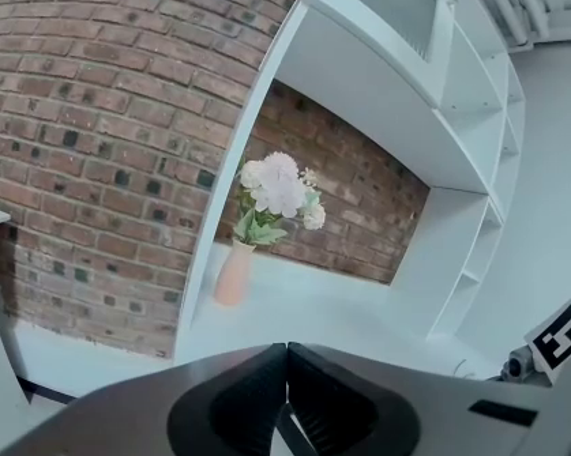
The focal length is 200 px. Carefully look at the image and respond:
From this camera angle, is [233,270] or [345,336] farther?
[345,336]

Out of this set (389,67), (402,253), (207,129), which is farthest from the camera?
(402,253)

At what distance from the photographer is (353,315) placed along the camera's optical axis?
0.557m

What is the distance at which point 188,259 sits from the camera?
0.536m

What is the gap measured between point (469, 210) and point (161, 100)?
0.935 meters

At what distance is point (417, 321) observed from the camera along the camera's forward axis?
586mm

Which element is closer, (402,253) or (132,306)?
(132,306)

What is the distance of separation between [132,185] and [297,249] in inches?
19.69

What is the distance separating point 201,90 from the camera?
445mm

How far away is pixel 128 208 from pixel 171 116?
25.4 cm

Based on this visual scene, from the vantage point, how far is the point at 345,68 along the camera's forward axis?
32.6 centimetres

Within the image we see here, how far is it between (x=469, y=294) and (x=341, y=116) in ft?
2.721

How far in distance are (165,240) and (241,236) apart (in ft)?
0.919

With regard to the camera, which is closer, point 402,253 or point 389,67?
point 389,67

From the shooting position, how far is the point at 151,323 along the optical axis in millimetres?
537

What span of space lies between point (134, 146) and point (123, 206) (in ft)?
0.499

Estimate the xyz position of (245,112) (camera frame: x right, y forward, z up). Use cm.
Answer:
(-4.6, 22.6, 13.8)

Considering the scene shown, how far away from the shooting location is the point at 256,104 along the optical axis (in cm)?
22.8

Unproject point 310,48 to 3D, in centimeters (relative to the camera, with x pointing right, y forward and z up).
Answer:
(4.3, 30.2, 31.9)

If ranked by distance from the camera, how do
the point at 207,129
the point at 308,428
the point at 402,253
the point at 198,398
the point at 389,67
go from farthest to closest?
1. the point at 402,253
2. the point at 207,129
3. the point at 389,67
4. the point at 308,428
5. the point at 198,398

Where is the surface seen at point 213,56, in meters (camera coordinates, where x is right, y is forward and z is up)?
(-0.182, 0.430, 0.441)

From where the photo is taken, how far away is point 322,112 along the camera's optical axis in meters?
0.567

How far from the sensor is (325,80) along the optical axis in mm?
387
